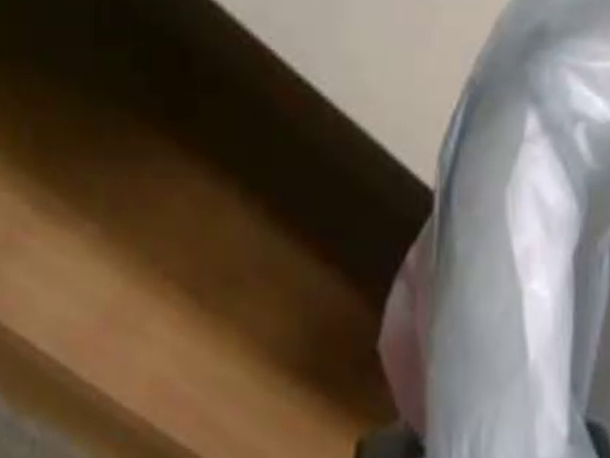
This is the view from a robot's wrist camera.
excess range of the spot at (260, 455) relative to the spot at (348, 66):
159 millimetres
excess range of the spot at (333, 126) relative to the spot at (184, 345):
173 millimetres
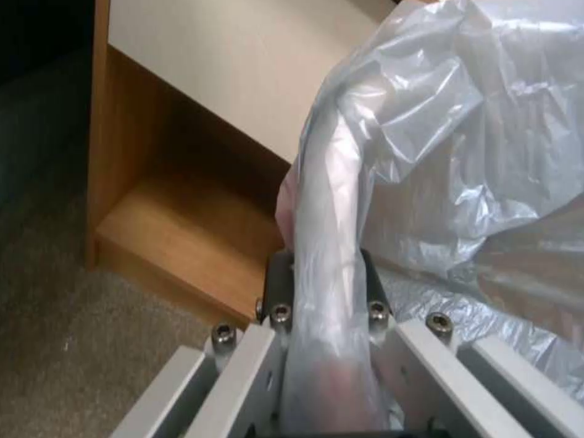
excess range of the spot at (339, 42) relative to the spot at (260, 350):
191 millimetres
